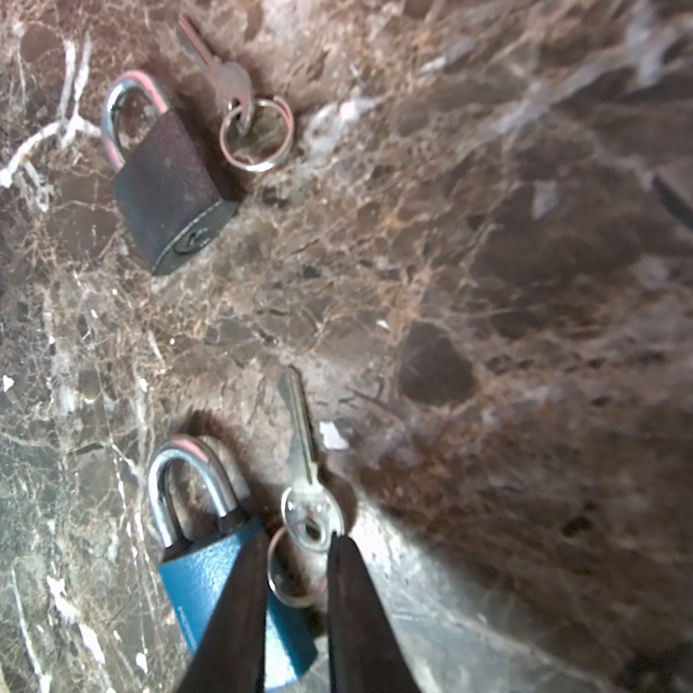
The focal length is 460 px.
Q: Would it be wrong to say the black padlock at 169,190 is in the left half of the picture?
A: No.
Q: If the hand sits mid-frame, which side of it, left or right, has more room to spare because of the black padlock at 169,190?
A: Right.
